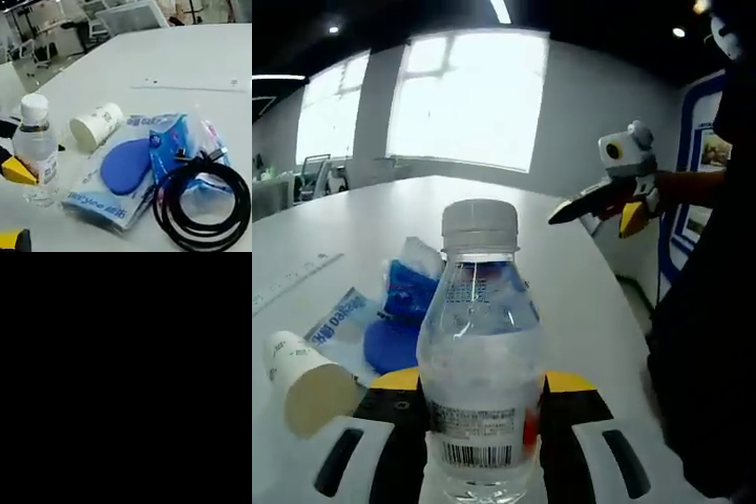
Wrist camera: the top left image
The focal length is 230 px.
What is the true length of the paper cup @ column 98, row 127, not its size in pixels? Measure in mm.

About 101 millimeters

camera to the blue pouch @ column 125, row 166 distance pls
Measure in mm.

About 349 millimeters

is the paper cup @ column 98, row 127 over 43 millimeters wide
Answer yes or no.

Yes

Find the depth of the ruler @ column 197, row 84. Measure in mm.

About 522 millimeters

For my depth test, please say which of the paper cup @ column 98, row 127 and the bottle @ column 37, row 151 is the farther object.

The paper cup

